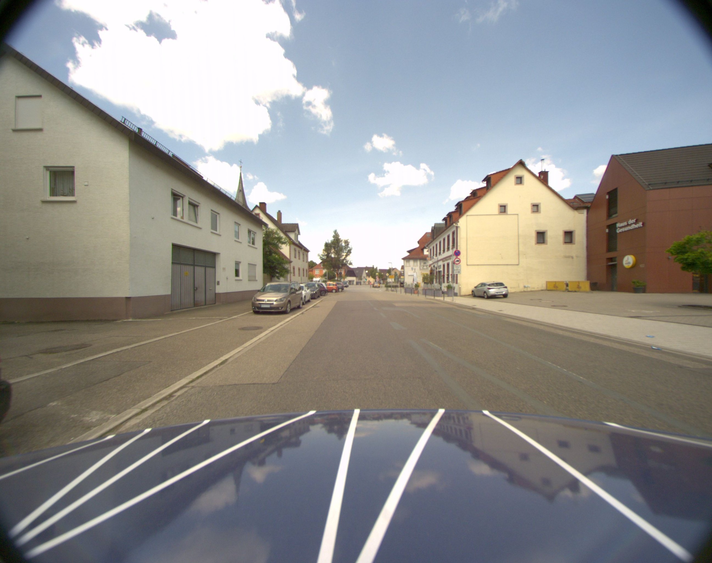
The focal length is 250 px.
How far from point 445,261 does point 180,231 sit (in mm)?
27462

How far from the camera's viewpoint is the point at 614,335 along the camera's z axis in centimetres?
861

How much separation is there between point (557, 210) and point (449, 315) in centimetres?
2110

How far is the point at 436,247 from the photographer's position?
1460 inches

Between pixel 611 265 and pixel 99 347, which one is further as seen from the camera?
pixel 611 265

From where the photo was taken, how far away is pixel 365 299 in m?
24.5

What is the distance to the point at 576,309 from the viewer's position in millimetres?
14543

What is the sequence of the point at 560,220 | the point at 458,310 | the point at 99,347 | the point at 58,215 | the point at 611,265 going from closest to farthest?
the point at 99,347, the point at 58,215, the point at 458,310, the point at 611,265, the point at 560,220

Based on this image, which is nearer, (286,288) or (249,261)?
(286,288)

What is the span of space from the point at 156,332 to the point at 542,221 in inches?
1248

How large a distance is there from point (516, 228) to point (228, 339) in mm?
28034

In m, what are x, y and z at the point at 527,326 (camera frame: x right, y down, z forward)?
(7.16, 1.79, 10.53)

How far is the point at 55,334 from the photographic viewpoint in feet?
25.4

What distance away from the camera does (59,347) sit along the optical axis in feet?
20.5

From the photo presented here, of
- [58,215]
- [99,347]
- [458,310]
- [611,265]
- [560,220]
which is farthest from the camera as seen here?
[560,220]

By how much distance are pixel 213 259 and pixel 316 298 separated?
9300 millimetres

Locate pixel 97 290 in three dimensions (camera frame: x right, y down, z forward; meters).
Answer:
(-10.02, 0.23, 9.63)

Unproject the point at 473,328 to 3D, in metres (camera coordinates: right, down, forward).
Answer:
(4.47, 1.70, 9.63)

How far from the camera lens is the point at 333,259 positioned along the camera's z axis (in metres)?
42.8

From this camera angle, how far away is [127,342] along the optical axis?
6873 millimetres

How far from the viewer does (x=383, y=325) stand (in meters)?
9.85

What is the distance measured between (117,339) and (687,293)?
104 ft

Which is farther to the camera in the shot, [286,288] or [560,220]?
[560,220]
